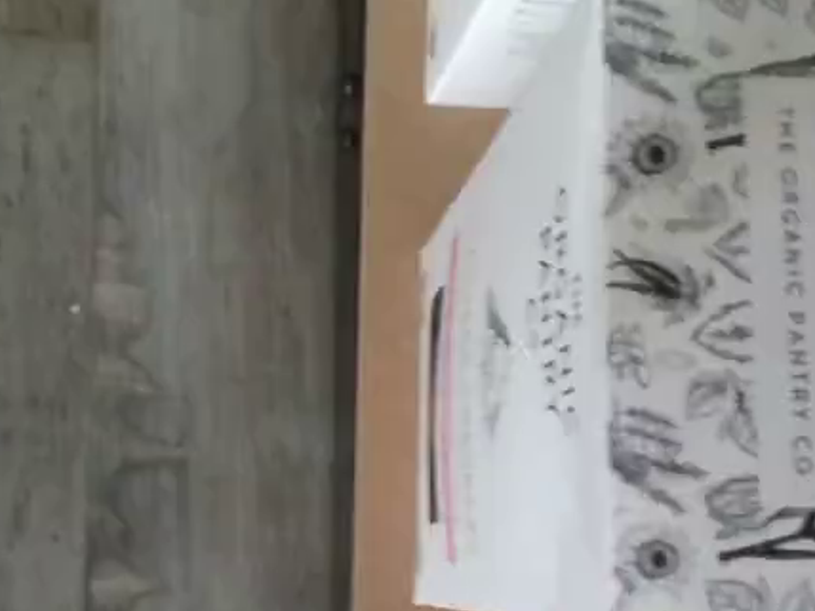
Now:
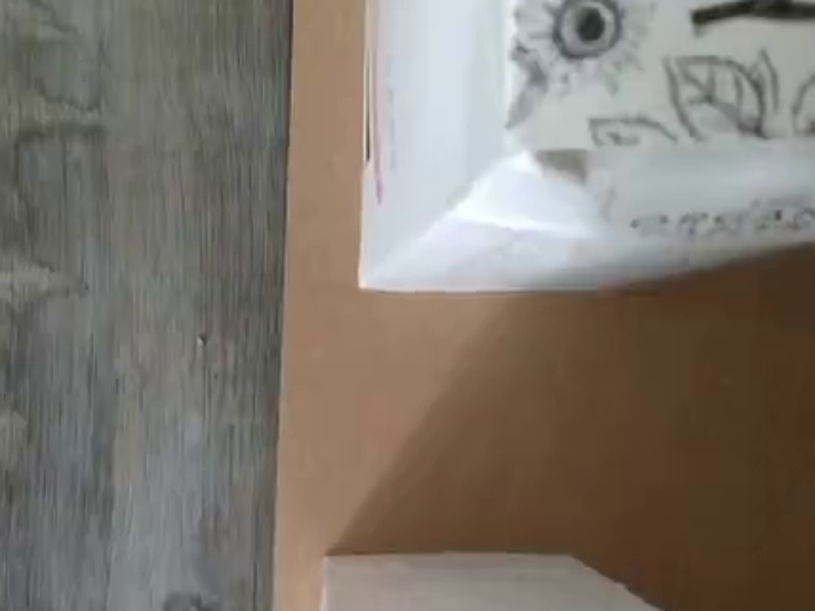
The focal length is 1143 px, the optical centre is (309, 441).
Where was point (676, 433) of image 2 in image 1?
out of view
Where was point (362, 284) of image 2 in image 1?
[416, 602]
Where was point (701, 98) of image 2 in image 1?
[727, 604]
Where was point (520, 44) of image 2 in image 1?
[618, 567]
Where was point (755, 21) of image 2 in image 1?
[756, 559]
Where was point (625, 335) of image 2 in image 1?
out of view
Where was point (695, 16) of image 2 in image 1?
[721, 555]
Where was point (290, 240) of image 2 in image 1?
[358, 567]
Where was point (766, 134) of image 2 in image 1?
out of view
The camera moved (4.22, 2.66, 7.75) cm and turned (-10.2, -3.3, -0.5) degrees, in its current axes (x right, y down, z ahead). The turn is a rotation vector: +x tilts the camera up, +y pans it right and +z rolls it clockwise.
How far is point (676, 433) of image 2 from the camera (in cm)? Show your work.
In image 1: out of view, so can't triangulate
Depth ≈ 30.0 cm
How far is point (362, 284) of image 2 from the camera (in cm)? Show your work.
In image 1: (416, 602)
Lens distortion: small
With the camera's turn undone = (416, 602) rotated by (10.2, 3.3, 0.5) degrees = (481, 399)
Shift in x = 481 - 362 = 119 px
Pixels from centre = 481 - 309 = 172 px
Depth = (focal length · move right - pixels from centre · move ahead) / shift = (1143 · 4.22 - 172 · 7.75) / 119 = (4823.46 - 1333) / 119 = 3490.46 / 119 = 29.3 cm
